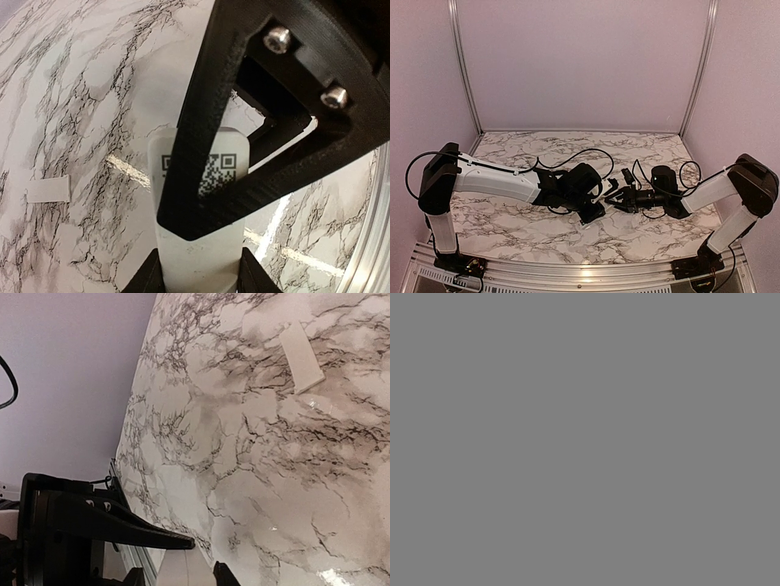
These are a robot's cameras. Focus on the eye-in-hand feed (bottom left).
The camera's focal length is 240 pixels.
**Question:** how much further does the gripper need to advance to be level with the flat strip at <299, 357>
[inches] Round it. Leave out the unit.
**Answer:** 4

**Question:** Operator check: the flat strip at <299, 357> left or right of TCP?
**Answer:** right

